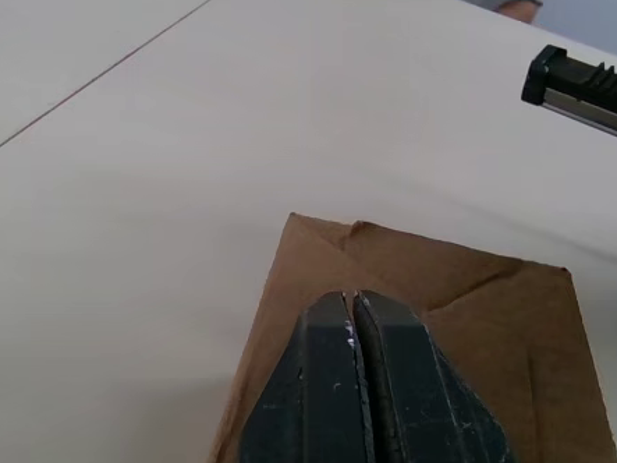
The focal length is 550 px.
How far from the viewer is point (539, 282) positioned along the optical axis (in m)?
0.124

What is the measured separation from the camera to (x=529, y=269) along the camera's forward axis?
12.8 cm

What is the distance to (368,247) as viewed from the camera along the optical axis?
12.1 centimetres

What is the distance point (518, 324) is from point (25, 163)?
212 mm

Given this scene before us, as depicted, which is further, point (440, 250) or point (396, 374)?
point (440, 250)

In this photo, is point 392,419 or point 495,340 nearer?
point 392,419

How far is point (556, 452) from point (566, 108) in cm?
8.8

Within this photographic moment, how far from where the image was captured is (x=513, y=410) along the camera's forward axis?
9.8 cm

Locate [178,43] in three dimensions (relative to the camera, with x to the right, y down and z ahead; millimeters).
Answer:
(-80, -116, 346)

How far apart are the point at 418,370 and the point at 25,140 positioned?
0.775ft

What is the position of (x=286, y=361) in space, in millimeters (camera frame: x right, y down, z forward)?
(-3, 18, 74)

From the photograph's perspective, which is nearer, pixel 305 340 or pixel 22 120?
pixel 305 340

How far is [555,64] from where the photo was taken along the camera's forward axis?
14.4 cm

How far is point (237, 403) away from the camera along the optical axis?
91 millimetres

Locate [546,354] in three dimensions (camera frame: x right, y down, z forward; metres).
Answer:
(0.047, 0.024, 0.107)

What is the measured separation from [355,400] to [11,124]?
247 millimetres

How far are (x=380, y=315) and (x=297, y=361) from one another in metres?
0.014

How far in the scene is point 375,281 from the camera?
0.116 meters

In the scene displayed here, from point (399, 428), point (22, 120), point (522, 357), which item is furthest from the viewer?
point (22, 120)

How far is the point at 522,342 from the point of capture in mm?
109

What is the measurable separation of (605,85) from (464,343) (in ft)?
0.259

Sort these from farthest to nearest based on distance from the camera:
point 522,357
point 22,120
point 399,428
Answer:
1. point 22,120
2. point 522,357
3. point 399,428

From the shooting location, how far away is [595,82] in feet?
0.461
